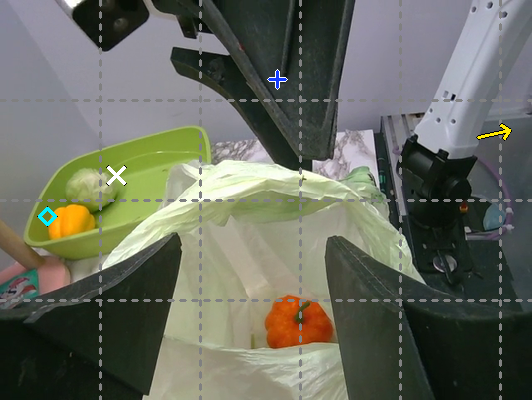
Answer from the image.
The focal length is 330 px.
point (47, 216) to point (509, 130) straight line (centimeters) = 91.8
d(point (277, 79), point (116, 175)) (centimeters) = 73.1
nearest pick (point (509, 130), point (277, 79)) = point (277, 79)
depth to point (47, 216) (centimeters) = 63.0
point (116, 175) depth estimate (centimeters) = 76.9
